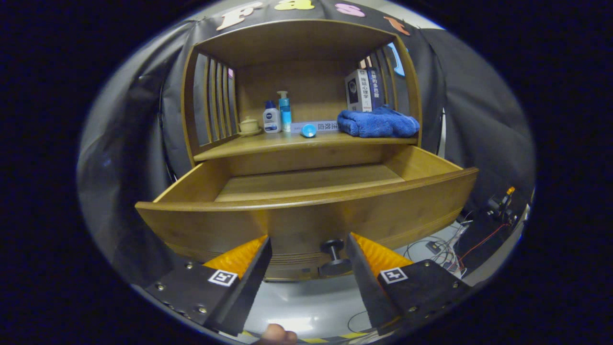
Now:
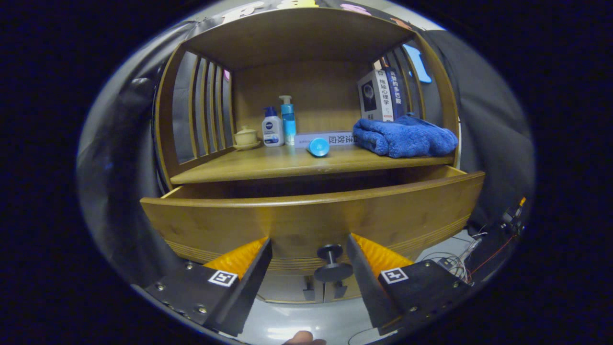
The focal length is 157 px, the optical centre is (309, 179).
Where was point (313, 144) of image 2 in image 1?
[304, 129]
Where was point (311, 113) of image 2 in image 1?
[304, 105]
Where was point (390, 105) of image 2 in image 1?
[369, 99]
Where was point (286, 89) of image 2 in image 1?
[282, 85]
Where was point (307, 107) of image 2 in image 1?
[301, 100]
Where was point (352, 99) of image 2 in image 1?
[339, 94]
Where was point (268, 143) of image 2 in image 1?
[268, 130]
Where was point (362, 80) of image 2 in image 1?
[348, 77]
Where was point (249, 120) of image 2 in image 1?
[250, 112]
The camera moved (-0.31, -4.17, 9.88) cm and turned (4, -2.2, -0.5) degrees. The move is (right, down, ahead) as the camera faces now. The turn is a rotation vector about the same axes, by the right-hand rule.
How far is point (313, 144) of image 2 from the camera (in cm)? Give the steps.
Same point in image 1: (304, 129)
Lens distortion: too large to triangulate
Depth by eye ≈ 24.8 cm
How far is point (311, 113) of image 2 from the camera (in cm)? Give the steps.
Same point in image 1: (304, 105)
Lens distortion: too large to triangulate
Depth by eye ≈ 50.8 cm
